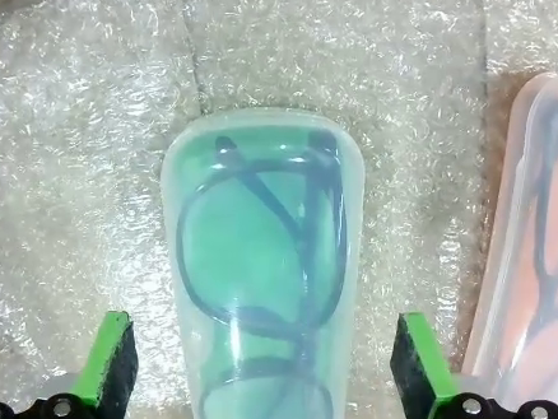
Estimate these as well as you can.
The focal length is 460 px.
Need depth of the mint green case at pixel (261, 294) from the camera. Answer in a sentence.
The distance from the camera to the mint green case at pixel (261, 294) is 14 centimetres.
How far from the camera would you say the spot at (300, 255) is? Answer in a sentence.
The spot at (300, 255) sits 13 centimetres from the camera.
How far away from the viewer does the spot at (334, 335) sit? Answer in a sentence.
The range from the camera to the spot at (334, 335) is 15 centimetres.
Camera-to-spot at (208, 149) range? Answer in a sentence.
The distance between the lens and the spot at (208, 149) is 13 centimetres.
